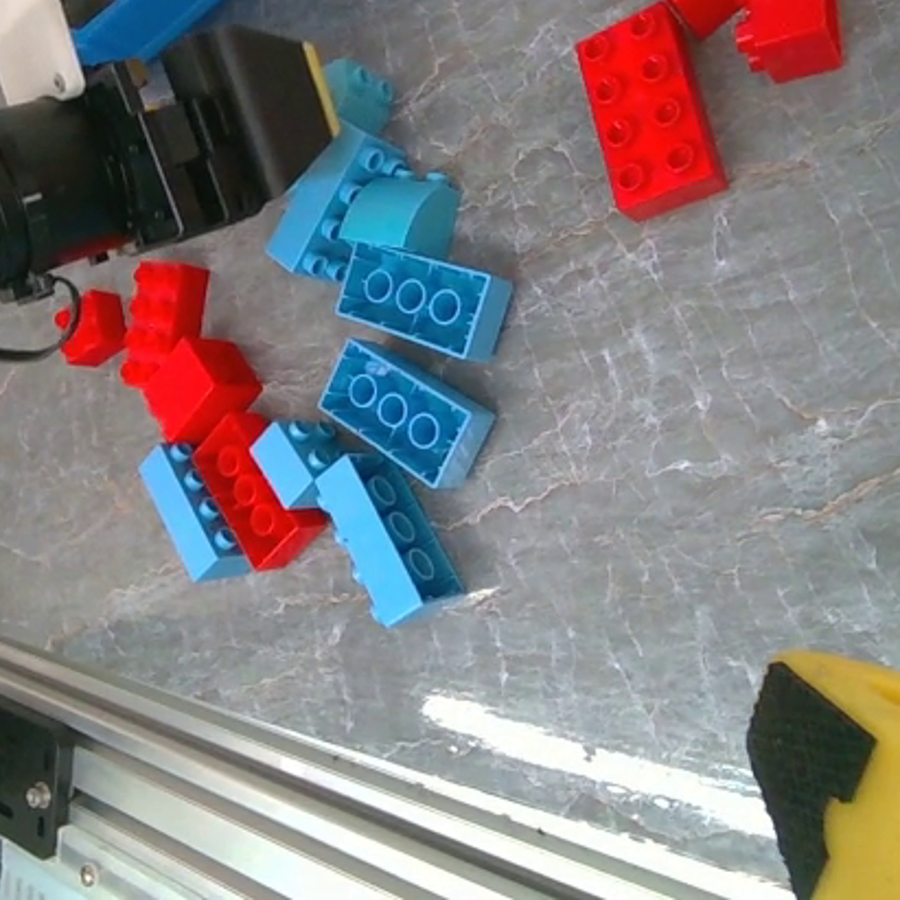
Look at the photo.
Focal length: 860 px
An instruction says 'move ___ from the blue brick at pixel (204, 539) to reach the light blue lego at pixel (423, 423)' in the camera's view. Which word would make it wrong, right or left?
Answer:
Left
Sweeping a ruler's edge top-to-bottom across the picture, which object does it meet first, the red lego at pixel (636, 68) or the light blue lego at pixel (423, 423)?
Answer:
The red lego
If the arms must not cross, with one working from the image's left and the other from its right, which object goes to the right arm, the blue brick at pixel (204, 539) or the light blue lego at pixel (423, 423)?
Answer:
The light blue lego
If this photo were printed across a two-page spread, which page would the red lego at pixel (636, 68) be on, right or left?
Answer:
Right
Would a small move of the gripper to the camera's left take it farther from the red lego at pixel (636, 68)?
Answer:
Yes
